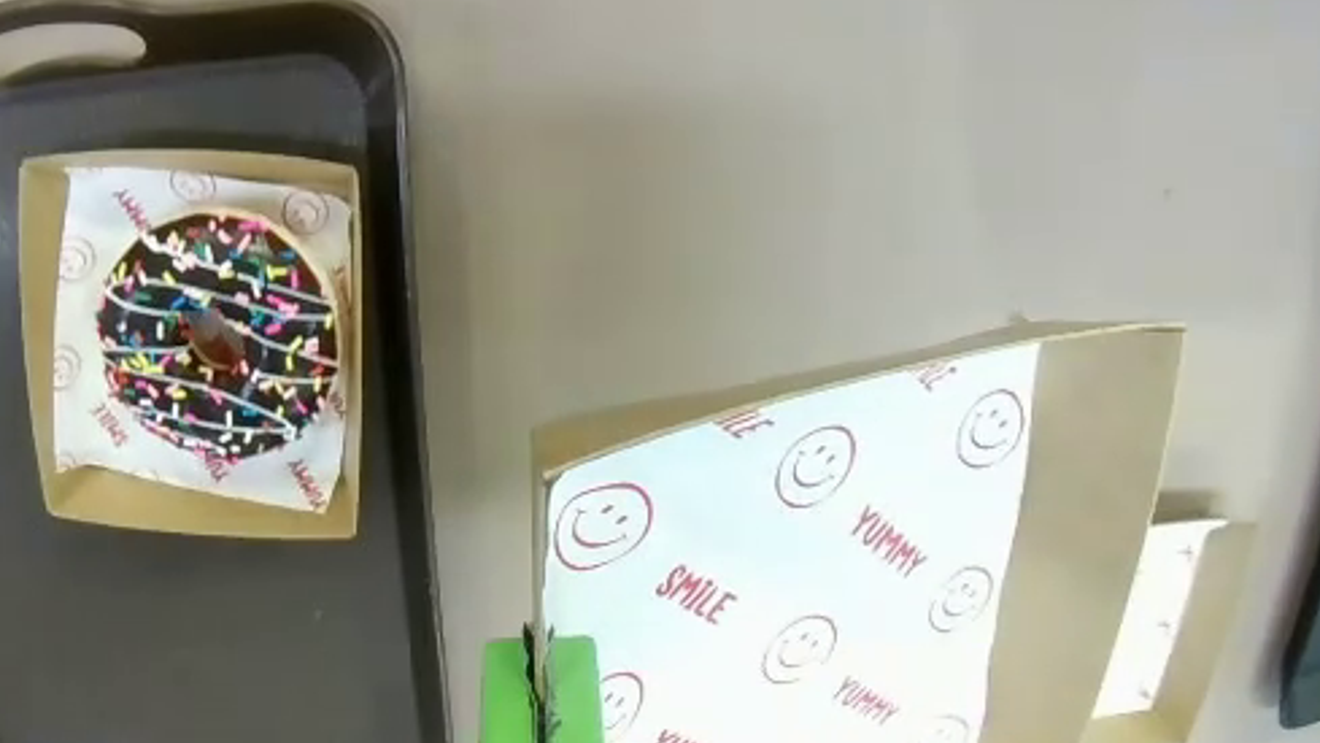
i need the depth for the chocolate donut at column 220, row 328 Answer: Around 34 cm.
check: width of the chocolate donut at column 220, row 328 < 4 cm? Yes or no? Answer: no
